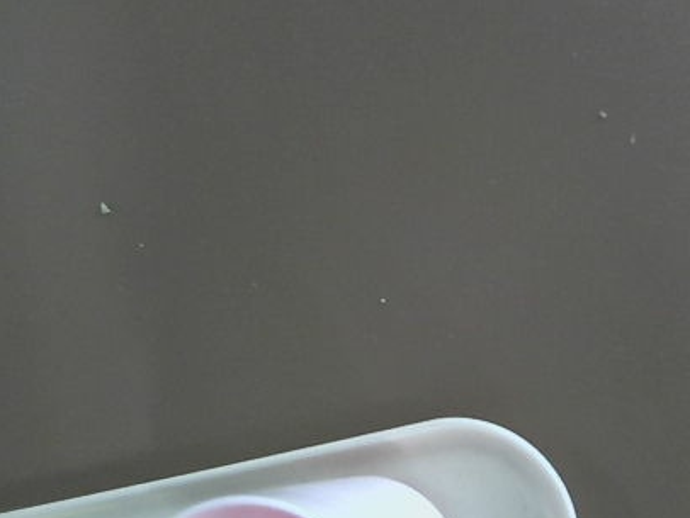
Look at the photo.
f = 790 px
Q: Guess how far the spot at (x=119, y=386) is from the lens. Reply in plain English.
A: 0.281 m or so.
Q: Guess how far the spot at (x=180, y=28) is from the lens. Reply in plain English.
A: 0.277 m or so.
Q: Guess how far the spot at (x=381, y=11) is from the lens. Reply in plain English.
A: 0.253 m or so.
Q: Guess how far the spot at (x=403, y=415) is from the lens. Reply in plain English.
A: 0.246 m or so.
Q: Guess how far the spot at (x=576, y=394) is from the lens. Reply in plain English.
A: 0.228 m or so.
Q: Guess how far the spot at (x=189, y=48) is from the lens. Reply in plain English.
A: 0.276 m or so.
